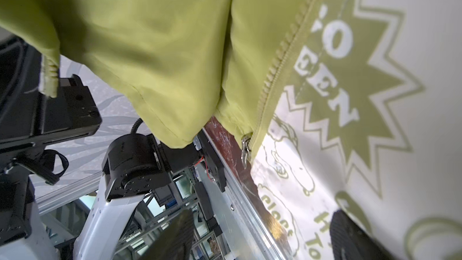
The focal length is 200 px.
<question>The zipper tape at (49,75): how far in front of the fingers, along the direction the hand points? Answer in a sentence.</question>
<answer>In the pointing direction, the distance still to close between the jaws and the zipper tape at (49,75) is 64 mm.</answer>
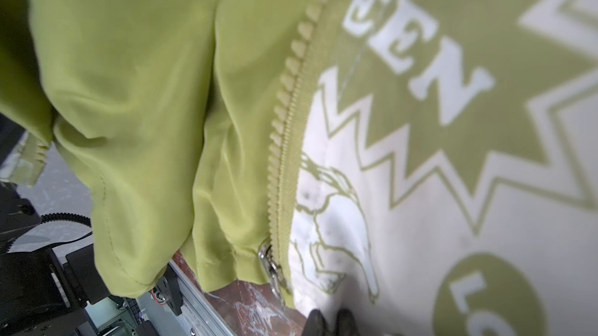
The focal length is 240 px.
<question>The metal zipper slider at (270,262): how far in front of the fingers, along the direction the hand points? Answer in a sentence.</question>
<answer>In the pointing direction, the distance still to close between the jaws and the metal zipper slider at (270,262) is 26 mm.</answer>
